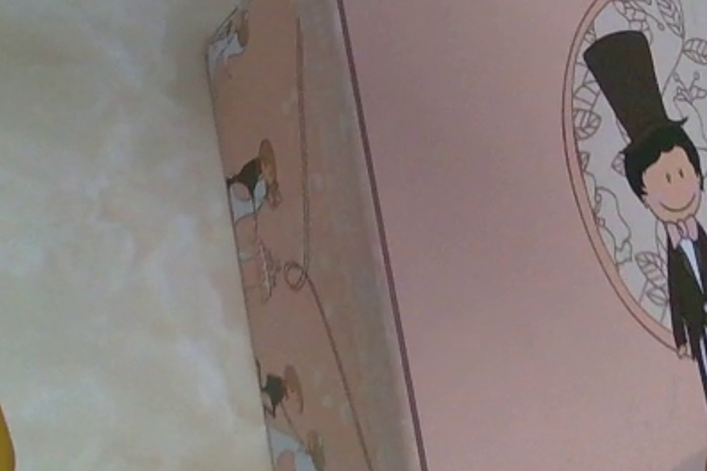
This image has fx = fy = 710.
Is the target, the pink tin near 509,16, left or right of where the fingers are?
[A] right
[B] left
A
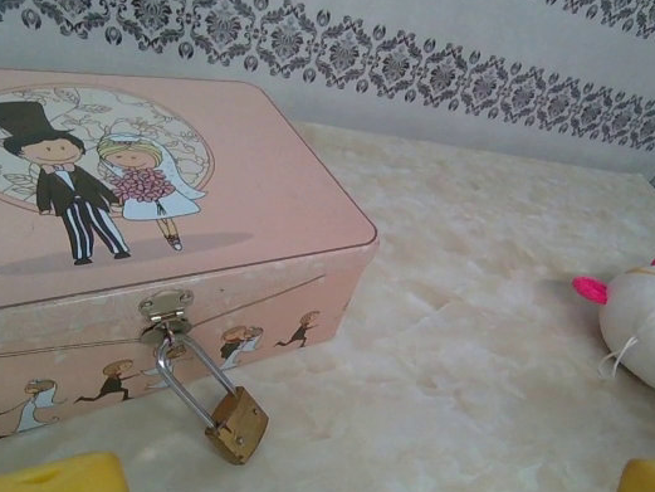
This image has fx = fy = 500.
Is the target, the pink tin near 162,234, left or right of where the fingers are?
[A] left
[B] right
A
